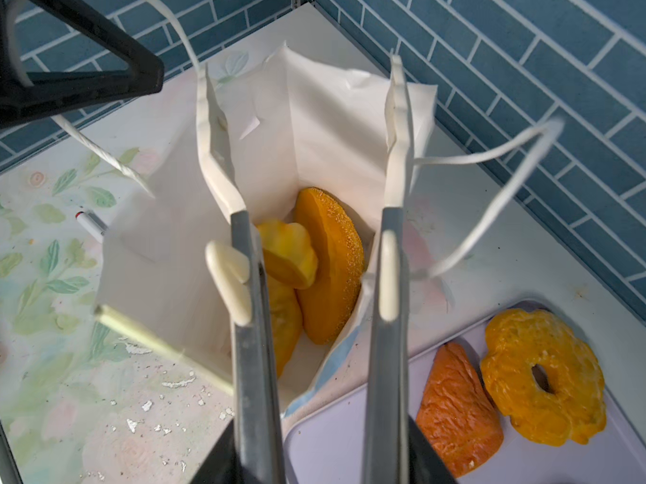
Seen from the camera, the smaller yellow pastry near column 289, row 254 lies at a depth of 306mm.
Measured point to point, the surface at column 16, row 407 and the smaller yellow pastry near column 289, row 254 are 393mm apart.
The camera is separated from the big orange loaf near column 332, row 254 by 320mm.
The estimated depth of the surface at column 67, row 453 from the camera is 364mm.
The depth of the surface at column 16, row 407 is 379mm.
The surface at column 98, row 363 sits 398mm from the camera.
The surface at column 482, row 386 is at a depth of 384mm.
